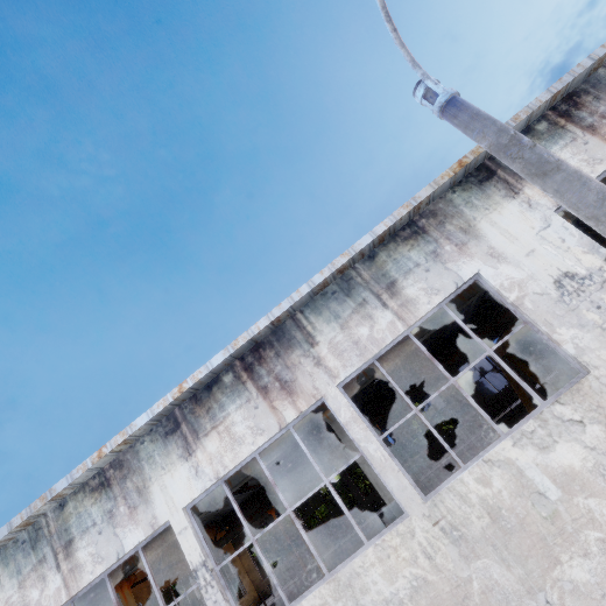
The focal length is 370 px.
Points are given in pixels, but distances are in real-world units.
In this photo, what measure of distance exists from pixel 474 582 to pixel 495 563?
0.46 m

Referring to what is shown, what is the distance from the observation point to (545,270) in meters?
7.34

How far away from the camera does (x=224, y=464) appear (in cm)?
771

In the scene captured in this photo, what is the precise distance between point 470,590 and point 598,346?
15.5 ft

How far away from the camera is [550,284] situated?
284 inches

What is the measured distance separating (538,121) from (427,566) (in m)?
9.40

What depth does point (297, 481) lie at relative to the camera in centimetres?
2159

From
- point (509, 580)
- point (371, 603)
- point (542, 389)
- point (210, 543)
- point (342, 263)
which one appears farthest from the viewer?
point (210, 543)

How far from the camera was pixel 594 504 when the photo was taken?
5.90 metres

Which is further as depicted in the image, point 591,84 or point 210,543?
point 210,543

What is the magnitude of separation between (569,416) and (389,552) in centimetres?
392

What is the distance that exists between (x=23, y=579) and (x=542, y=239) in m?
13.2

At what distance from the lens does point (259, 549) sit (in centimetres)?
712

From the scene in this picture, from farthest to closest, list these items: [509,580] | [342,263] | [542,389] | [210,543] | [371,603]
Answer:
[210,543] > [542,389] > [342,263] > [371,603] > [509,580]

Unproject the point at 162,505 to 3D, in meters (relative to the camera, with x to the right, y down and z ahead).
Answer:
(-2.97, 4.29, 7.77)

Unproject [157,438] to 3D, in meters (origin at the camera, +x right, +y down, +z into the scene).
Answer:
(-3.27, 3.07, 8.31)

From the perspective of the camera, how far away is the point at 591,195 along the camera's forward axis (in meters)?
3.11

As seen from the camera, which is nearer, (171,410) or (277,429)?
(277,429)

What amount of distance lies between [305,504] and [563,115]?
32.1 meters

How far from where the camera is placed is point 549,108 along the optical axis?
8.52 metres

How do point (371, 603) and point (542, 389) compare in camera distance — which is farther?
point (542, 389)

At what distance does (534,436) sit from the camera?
21.1 feet

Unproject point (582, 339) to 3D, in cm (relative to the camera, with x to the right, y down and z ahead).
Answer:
(507, 69, 676)
